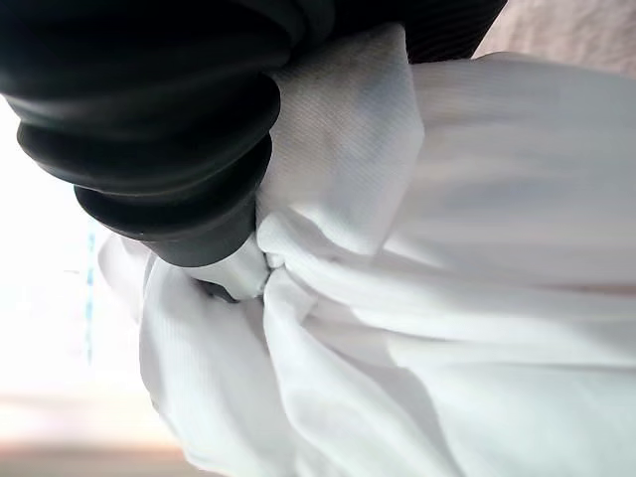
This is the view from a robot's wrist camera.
**Question:** Depth estimate for point 228,429, please.
Options: 43.2 centimetres | 19.9 centimetres | 9.2 centimetres
**Answer:** 9.2 centimetres

**Question:** Report the depth value at point 340,436.
Options: 1.0 centimetres | 9.3 centimetres | 4.4 centimetres | 2.1 centimetres
**Answer:** 9.3 centimetres

**Question:** Is point 257,281 nearer to the camera than point 398,45, or the other way round?
Options: point 257,281 | point 398,45
**Answer:** point 398,45

**Question:** What's the depth of point 193,308 in this frame?
Options: 9.1 centimetres | 40.5 centimetres | 19.2 centimetres
**Answer:** 9.1 centimetres

**Question:** I want to know how far point 567,52 is from the camera.
Options: 60.2 centimetres | 101.5 centimetres | 171.1 centimetres
**Answer:** 60.2 centimetres

**Question:** What's the length of the vector from point 228,429 to point 398,45?
Options: 86.9 centimetres | 10.6 centimetres | 43.1 centimetres | 21.4 centimetres
**Answer:** 10.6 centimetres

